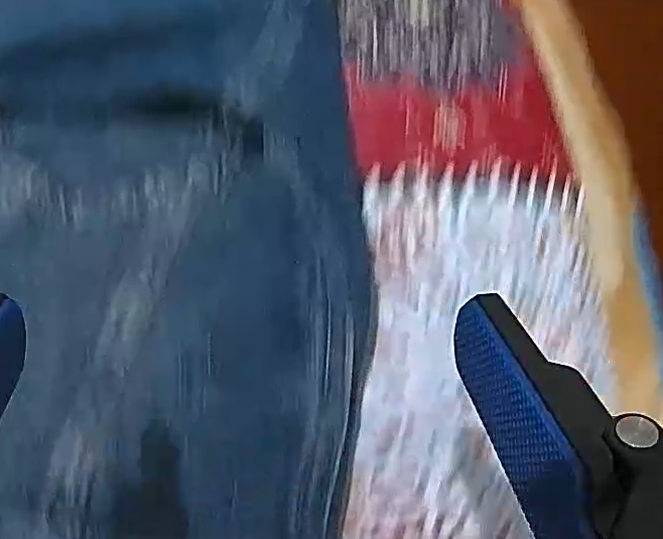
Q1. The bedspread at x=456, y=102: less than 60 centimetres from camera? Write 1 for yes and 0 for no.
A1. 1

Q2. i need the depth for the spot at pixel x=425, y=297
Spell it out.
A2. twenty-two centimetres

Q3. Now determine: the spot at pixel x=184, y=393 or the spot at pixel x=555, y=372, which is farther from the camera?
A3. the spot at pixel x=184, y=393

Q4. What's the range from the camera to the spot at pixel x=5, y=18? Spell it out.
A4. twenty-six centimetres

Q5. What's the z-distance of the spot at pixel x=237, y=297 from the camera? Spell it out.
A5. twenty centimetres

Q6. Range to the spot at pixel x=326, y=103? Spell it out.
A6. twenty-three centimetres

Q7. Measure the spot at pixel x=425, y=297 to the bedspread at x=456, y=102, straight line. Spell it out.
A7. ten centimetres

Q8. What is the depth value of the spot at pixel x=294, y=20? Spell it out.
A8. twenty-five centimetres

